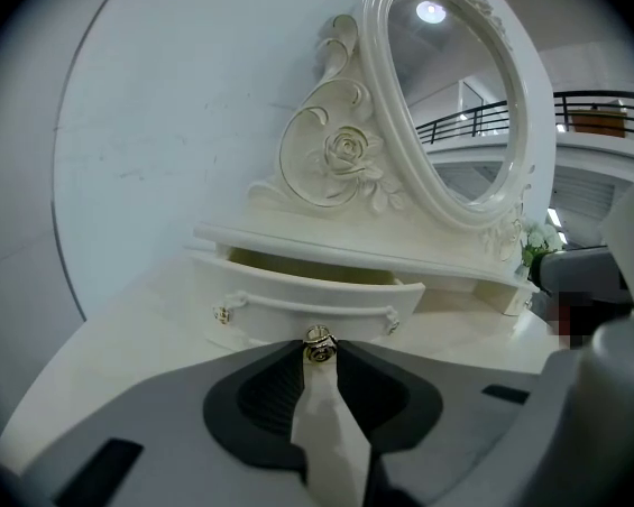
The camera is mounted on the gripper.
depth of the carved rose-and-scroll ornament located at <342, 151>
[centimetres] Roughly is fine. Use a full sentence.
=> The distance from the camera to the carved rose-and-scroll ornament located at <342, 151> is 19 cm.
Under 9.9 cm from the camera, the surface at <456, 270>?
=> Nope
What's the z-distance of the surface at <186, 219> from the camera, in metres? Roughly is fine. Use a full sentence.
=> The distance from the camera to the surface at <186, 219> is 0.24 m.
